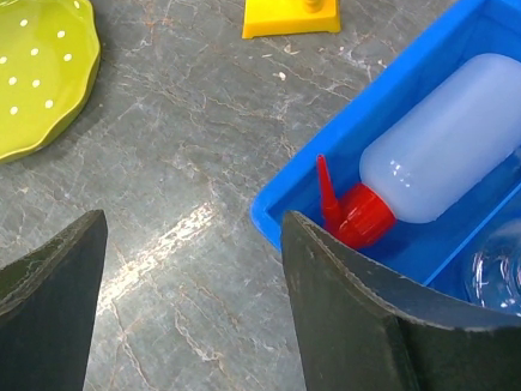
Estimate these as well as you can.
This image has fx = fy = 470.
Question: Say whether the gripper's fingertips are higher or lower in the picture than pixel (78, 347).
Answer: higher

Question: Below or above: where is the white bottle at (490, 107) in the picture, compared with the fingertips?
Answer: above

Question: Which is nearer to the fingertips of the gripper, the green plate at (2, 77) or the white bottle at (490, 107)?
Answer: white bottle

